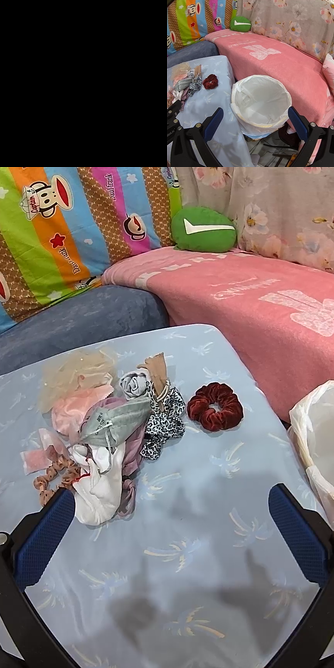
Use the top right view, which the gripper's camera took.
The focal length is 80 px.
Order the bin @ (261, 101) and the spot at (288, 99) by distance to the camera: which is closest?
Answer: the spot at (288, 99)
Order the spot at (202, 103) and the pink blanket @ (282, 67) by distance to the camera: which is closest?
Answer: the spot at (202, 103)
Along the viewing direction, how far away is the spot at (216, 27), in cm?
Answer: 88.1 centimeters
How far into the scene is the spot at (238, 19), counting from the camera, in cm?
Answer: 96.7 centimeters
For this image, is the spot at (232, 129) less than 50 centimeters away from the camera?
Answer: yes
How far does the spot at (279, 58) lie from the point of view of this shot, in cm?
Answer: 49.8 centimeters
